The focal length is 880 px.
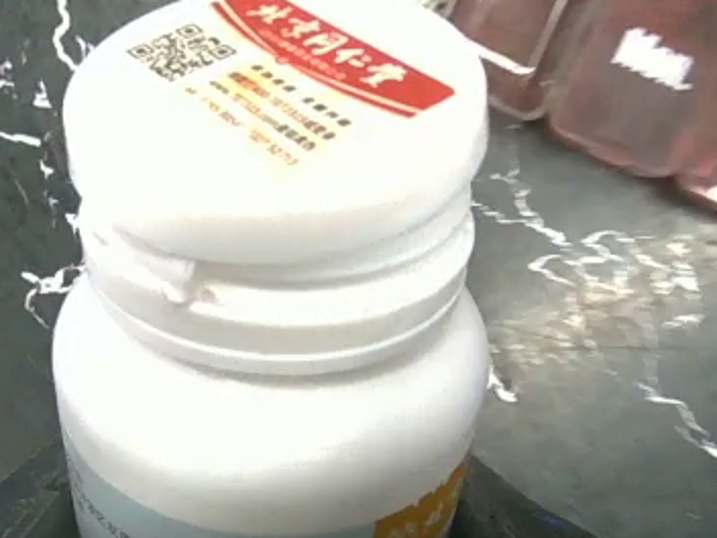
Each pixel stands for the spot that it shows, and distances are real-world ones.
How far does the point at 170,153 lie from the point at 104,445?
0.03m

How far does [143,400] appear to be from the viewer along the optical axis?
8.3cm

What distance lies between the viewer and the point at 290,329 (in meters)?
0.08

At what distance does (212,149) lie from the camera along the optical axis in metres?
0.07

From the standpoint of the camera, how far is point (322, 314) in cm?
7.6

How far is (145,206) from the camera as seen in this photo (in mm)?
71

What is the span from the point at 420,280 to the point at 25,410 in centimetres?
16.2

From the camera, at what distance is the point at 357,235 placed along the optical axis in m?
0.07

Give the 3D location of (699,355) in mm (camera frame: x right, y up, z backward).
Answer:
(78, -20, -209)

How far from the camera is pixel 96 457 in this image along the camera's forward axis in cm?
8.9

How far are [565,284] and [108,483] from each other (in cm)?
14.1

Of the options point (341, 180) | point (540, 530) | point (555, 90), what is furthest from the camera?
point (555, 90)

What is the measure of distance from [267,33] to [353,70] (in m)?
0.01

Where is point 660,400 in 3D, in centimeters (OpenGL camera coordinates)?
(7.0, -3.1, -21.0)

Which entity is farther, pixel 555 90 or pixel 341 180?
pixel 555 90

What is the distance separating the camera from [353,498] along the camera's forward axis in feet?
0.28

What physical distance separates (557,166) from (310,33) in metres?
0.13

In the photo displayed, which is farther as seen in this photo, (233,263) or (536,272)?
(536,272)

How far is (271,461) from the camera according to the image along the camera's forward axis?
82 millimetres

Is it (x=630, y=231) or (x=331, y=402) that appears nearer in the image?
(x=331, y=402)

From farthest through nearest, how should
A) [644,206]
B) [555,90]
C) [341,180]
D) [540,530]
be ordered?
[644,206] > [555,90] > [540,530] > [341,180]

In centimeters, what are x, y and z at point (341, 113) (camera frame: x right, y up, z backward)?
(-0.2, 1.3, -7.6)

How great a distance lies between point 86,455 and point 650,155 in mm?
133
